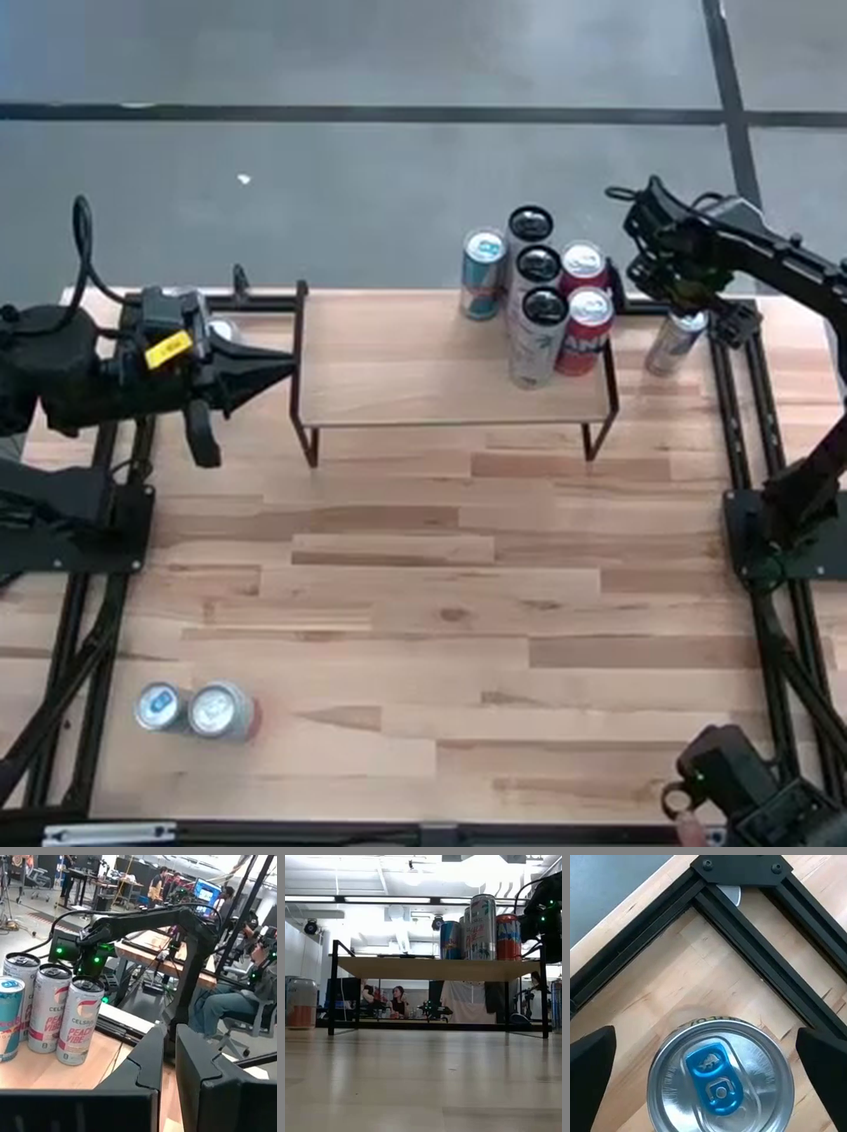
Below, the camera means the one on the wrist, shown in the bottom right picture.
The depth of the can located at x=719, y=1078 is 9.0 cm.
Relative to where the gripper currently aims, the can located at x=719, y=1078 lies 0.0 cm right and 0.5 cm down.
